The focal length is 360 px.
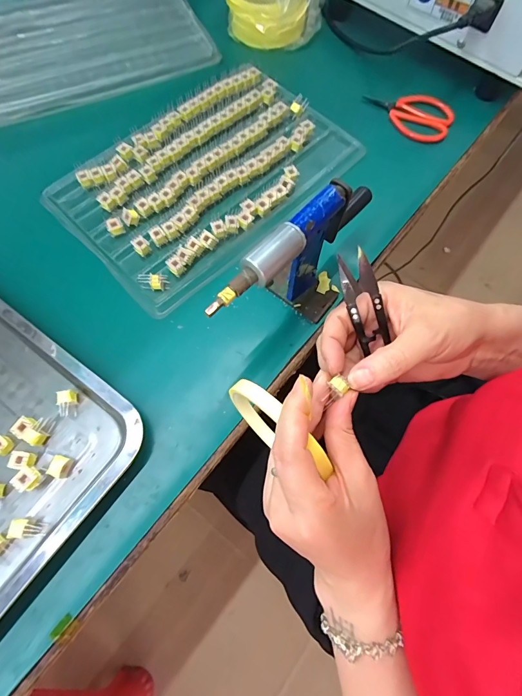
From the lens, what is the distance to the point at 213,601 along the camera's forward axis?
933 millimetres

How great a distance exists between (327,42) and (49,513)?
66.9 centimetres

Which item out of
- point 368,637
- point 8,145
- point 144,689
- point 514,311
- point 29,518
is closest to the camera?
point 368,637

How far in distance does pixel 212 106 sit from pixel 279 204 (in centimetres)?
16.7

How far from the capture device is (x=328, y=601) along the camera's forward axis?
0.237 metres

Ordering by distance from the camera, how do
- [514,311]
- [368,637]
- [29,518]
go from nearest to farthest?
[368,637] < [514,311] < [29,518]

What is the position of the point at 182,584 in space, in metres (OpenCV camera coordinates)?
(-0.196, 0.593, 0.907)

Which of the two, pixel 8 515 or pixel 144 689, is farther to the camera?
pixel 144 689

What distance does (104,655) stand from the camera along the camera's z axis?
81.9cm

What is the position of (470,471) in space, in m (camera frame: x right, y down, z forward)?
(0.123, 0.072, 0.213)

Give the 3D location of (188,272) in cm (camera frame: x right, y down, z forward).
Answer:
(-7.7, -8.0, 38.4)

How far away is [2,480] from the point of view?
30.8 cm

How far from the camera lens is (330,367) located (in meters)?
0.235

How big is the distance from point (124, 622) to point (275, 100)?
108.7 centimetres

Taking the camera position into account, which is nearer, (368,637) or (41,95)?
(368,637)

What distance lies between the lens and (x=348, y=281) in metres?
0.241

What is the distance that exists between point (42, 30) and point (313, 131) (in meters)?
0.397

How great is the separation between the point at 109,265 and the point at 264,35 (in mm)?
380

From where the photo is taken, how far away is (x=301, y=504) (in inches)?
7.38

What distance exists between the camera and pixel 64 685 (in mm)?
760

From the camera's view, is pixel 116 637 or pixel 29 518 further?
pixel 116 637

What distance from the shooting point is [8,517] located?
0.296 m

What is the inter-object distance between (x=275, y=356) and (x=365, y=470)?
6.25 inches
